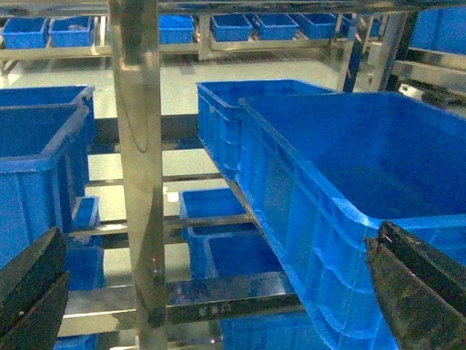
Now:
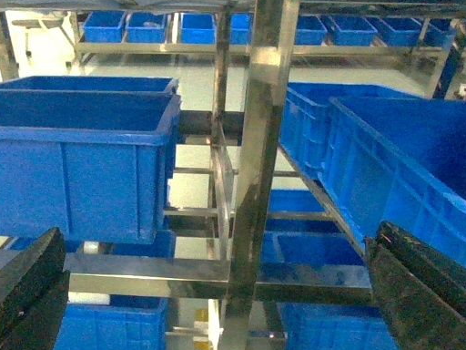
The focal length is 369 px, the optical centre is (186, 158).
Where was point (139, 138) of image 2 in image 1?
[22, 165]
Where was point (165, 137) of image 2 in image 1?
[51, 159]
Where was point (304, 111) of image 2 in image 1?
[219, 112]
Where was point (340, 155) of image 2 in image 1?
[252, 157]
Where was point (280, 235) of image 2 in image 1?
[212, 238]
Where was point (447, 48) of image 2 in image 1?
[351, 40]
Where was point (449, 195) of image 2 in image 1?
[337, 199]
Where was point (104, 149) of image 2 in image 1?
out of view
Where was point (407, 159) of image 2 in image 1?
[303, 161]
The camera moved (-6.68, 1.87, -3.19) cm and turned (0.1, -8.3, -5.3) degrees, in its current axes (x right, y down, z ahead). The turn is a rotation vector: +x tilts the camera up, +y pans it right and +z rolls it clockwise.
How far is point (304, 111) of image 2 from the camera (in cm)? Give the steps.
Same point in image 1: (219, 112)
Lens distortion: small
With the camera's turn undone = (219, 112) rotated by (-0.1, 8.3, 5.3) degrees = (278, 117)
Disparity in x = 278 - 304 = -26 px
Pixels from centre = 278 - 186 = 92 px
Depth = (focal length × move right - pixels from centre × move ahead) / disparity = (369 × (-6.68) - 92 × (-3.19)) / (-26) = (-2464.92 - (-293.48)) / (-26) = -2171.44 / (-26) = 83.5 cm
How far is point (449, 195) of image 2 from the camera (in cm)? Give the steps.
Same point in image 1: (337, 199)
Lens distortion: small
With the camera's turn undone = (337, 199) rotated by (-0.1, 8.3, 5.3) degrees = (399, 220)
Disparity in x = 399 - 449 = -50 px
Pixels from centre = 399 - 186 = 213 px
Depth = (focal length × move right - pixels from centre × move ahead) / disparity = (369 × (-6.68) - 213 × (-3.19)) / (-50) = (-2464.92 - (-679.47)) / (-50) = -1785.45 / (-50) = 35.7 cm
